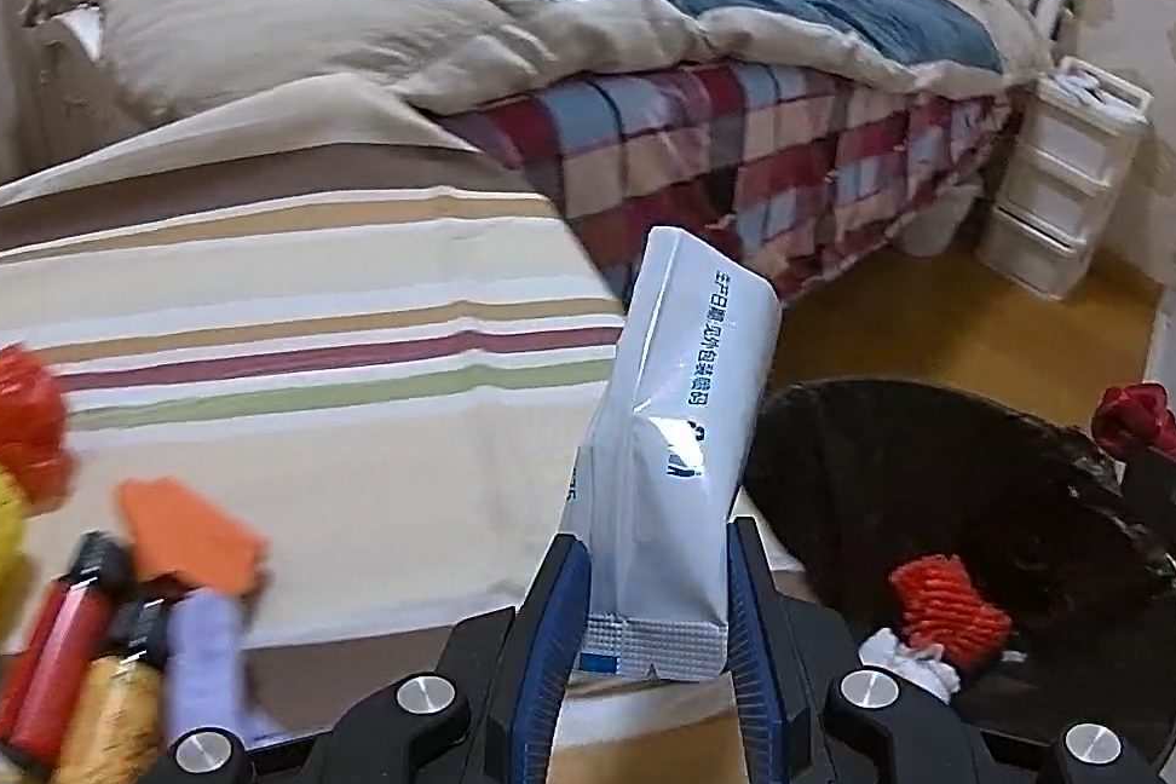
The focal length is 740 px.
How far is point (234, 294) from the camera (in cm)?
27.8
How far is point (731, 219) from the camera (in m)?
0.82
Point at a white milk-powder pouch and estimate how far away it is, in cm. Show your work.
Location: (657, 471)
Edge pixels: (583, 442), (742, 467)
Span in pixels = √((742 − 583)² + (467 − 442)²) = 161 px
Physical span ≈ 2.7 cm
Distance from the camera = focal length × physical span ÷ span in pixels = 740 × 2.7 ÷ 161 = 12.4 cm
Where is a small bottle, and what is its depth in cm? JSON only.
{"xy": [113, 738], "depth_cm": 11.8}
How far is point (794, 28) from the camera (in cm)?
73.0
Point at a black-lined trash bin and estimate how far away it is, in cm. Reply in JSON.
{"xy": [866, 476], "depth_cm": 40.6}
